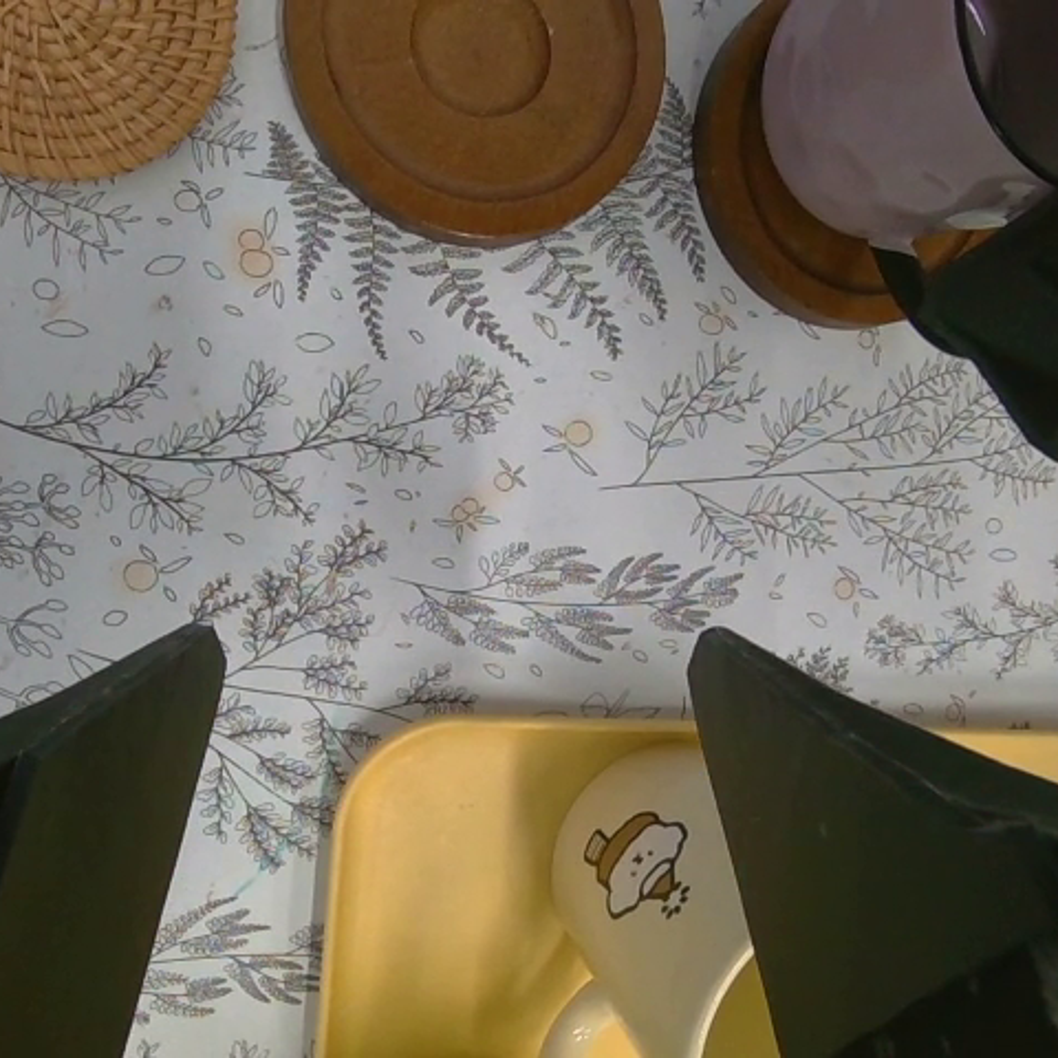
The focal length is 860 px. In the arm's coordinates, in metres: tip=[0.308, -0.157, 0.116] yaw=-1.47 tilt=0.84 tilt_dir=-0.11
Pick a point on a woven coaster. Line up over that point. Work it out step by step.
Woven coaster: at (40, 78)
Going straight down, the gripper lands at: (379, 581)
Error right in the image ≈ -0.087 m
Error up in the image ≈ 0.132 m
Image right, in the arm's axes = (cos(yaw), sin(yaw)) = (cos(-1.47), sin(-1.47)) = (0.101, -0.995)
Image up, in the arm's axes = (-sin(yaw), cos(yaw)) = (0.995, 0.101)
Move = error right × image right + error up × image up = -0.087 × (0.101, -0.995) + 0.132 × (0.995, 0.101) = (0.123, 0.100) m
New position = tip + move = (0.308, -0.157) + (0.123, 0.100) = (0.431, -0.057) m
Length of the move = √(0.123² + 0.100²) = 0.159 m
Lined up to begin with (within 0.02 m)? 0.159 ≥ 0.02, so no
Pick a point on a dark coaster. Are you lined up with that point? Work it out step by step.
Dark coaster: at (774, 203)
Going straight down, the gripper lands at: (379, 581)
Error right in the image ≈ 0.119 m
Error up in the image ≈ 0.114 m
Image right, in the arm's axes = (cos(yaw), sin(yaw)) = (cos(-1.47), sin(-1.47)) = (0.101, -0.995)
Image up, in the arm's axes = (-sin(yaw), cos(yaw)) = (0.995, 0.101)
Move = error right × image right + error up × image up = 0.119 × (0.101, -0.995) + 0.114 × (0.995, 0.101) = (0.125, -0.107) m
New position = tip + move = (0.308, -0.157) + (0.125, -0.107) = (0.433, -0.264) m
Length of the move = √(0.125² + (-0.107)²) = 0.165 m
Lined up (within 0.02 m)? 0.165 ≥ 0.02, so no
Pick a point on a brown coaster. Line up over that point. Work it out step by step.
Brown coaster: at (474, 100)
Going straight down, the gripper lands at: (379, 581)
Error right in the image ≈ 0.027 m
Error up in the image ≈ 0.138 m
Image right, in the arm's axes = (cos(yaw), sin(yaw)) = (cos(-1.47), sin(-1.47)) = (0.101, -0.995)
Image up, in the arm's axes = (-sin(yaw), cos(yaw)) = (0.995, 0.101)
Move = error right × image right + error up × image up = 0.027 × (0.101, -0.995) + 0.138 × (0.995, 0.101) = (0.140, -0.013) m
New position = tip + move = (0.308, -0.157) + (0.140, -0.013) = (0.448, -0.170) m
Length of the move = √(0.140² + (-0.013)²) = 0.141 m
Lined up to begin with (within 0.02 m)? 0.141 ≥ 0.02, so no
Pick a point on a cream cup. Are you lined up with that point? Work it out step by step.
Cream cup: at (657, 882)
Going straight down, the gripper lands at: (379, 581)
Error right in the image ≈ 0.060 m
Error up in the image ≈ -0.069 m
Image right, in the arm's axes = (cos(yaw), sin(yaw)) = (cos(-1.47), sin(-1.47)) = (0.101, -0.995)
Image up, in the arm's axes = (-sin(yaw), cos(yaw)) = (0.995, 0.101)
Move = error right × image right + error up × image up = 0.060 × (0.101, -0.995) + (-0.069) × (0.995, 0.101) = (-0.063, -0.067) m
New position = tip + move = (0.308, -0.157) + (-0.063, -0.067) = (0.245, -0.224) m
Length of the move = √((-0.063)² + (-0.067)²) = 0.092 m
Lined up (within 0.02 m)? 0.092 ≥ 0.02, so no
